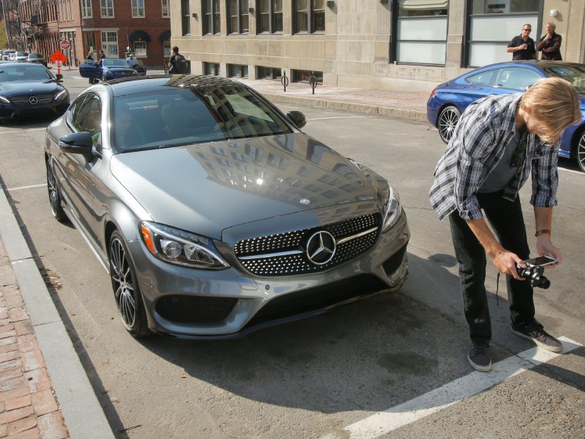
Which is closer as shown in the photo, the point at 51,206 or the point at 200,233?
the point at 200,233

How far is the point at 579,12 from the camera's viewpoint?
15182 millimetres

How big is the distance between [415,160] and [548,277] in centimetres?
503

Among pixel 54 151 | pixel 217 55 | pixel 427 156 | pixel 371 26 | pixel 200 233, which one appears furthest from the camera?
pixel 217 55

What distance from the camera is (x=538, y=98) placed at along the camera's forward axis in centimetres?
293

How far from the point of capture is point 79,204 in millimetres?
5518

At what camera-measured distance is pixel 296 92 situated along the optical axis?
901 inches

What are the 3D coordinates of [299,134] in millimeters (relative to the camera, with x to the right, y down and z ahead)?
(64, -723, 5422)

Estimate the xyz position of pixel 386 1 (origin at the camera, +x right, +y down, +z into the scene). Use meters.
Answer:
(3.27, -7.55, 21.88)

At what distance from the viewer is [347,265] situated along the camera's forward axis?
3.85 meters

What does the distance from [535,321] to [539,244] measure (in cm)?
73

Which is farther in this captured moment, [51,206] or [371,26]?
[371,26]

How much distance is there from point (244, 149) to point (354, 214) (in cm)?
129

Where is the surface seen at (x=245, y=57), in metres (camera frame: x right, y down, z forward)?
(-2.42, -8.30, 32.52)

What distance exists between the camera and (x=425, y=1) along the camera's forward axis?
2044 cm

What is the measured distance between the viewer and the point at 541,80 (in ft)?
9.85

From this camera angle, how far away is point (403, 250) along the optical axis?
168 inches

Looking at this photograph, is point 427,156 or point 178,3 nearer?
point 427,156

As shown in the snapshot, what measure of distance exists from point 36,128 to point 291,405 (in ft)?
47.0

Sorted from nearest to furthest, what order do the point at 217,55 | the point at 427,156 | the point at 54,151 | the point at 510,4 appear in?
the point at 54,151
the point at 427,156
the point at 510,4
the point at 217,55

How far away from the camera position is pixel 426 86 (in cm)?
2024

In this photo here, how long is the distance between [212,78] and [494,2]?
14122 millimetres

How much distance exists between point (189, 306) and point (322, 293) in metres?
0.79
